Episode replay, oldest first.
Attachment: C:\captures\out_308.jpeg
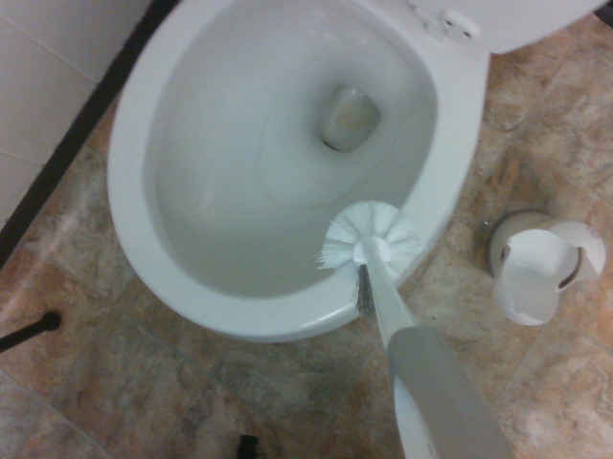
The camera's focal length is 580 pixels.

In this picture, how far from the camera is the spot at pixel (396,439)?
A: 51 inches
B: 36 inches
B
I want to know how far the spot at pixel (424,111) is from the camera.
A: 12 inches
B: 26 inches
B
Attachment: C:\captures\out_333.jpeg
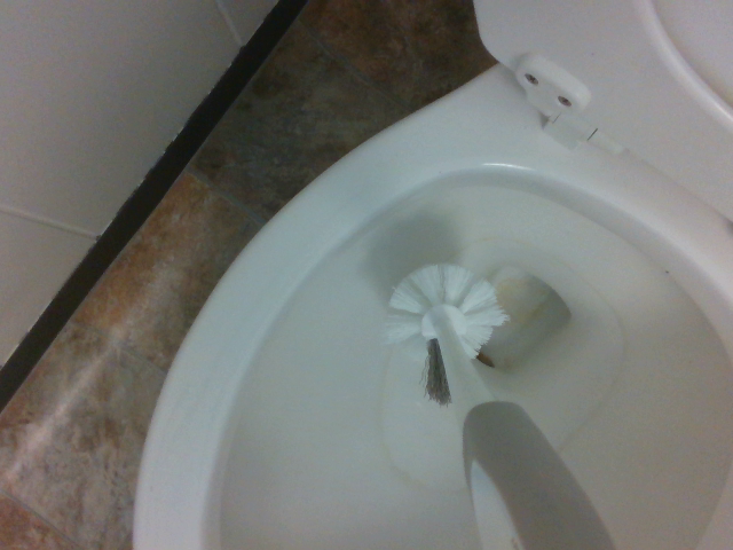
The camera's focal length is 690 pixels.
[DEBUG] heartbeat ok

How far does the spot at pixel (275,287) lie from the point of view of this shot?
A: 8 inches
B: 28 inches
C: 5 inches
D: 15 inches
D
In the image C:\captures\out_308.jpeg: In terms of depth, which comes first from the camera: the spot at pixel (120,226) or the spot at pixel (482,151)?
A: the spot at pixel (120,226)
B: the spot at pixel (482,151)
A
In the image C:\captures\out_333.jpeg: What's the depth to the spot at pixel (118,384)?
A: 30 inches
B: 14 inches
A
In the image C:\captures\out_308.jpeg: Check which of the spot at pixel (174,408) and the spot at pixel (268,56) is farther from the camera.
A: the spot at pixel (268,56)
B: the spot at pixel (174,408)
B
